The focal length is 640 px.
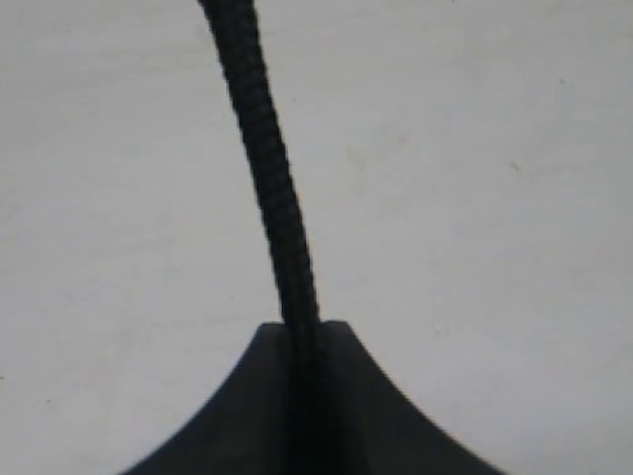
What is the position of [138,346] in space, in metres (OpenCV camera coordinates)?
(-0.063, 0.039, 0.225)

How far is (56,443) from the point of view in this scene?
210 millimetres

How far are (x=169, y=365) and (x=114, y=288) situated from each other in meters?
0.036

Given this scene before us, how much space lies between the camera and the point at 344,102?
0.909ft

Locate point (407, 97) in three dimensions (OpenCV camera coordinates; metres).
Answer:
(0.040, -0.062, 0.281)

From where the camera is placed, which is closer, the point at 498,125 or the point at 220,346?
the point at 220,346

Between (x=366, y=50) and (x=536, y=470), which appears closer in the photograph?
(x=536, y=470)

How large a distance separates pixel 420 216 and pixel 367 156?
34 mm

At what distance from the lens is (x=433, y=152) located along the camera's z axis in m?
0.270

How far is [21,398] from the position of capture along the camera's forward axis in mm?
215

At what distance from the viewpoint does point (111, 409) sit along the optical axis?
21.6 cm

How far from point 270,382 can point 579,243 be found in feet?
0.659

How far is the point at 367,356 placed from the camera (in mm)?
102

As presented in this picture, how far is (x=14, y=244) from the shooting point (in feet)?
0.777

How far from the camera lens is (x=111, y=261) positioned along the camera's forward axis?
0.779ft

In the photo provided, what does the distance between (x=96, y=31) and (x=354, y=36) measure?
4.61 inches

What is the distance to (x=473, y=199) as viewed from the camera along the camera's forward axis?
262 mm

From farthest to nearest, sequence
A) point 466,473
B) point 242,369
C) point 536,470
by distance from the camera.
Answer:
point 536,470 > point 242,369 > point 466,473

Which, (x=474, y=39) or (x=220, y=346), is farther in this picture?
(x=474, y=39)

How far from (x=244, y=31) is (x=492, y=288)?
7.16 inches

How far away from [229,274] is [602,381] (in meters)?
0.140

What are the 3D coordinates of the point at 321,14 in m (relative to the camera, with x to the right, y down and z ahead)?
(0.002, -0.104, 0.296)

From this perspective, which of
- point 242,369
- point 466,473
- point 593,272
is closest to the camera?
point 466,473
